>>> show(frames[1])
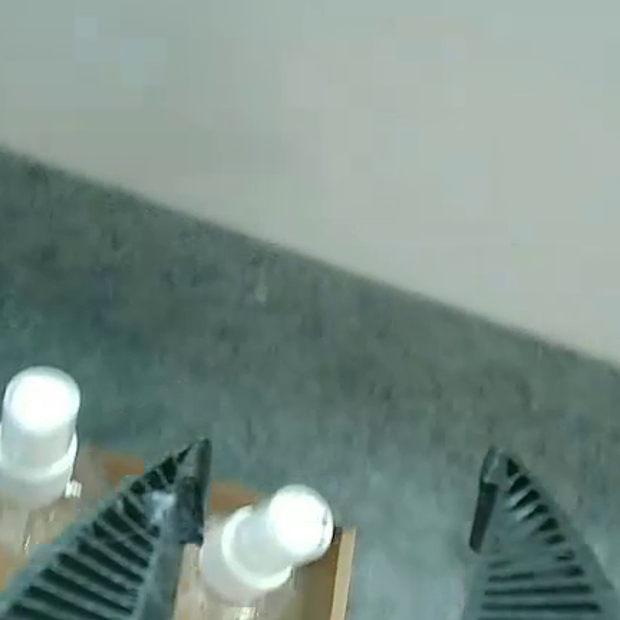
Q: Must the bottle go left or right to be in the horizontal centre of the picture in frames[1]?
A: right
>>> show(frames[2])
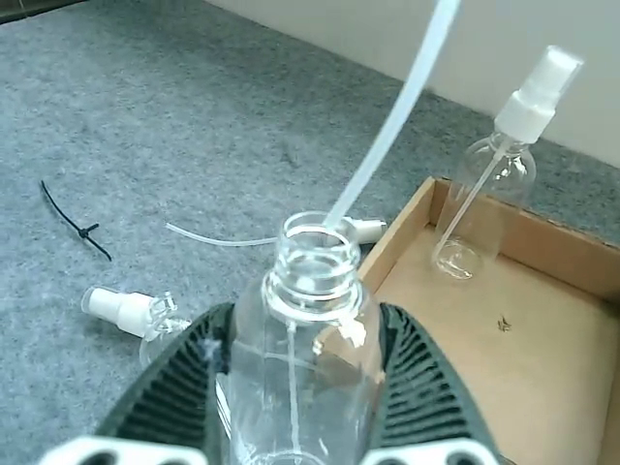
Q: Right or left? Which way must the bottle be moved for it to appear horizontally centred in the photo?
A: left
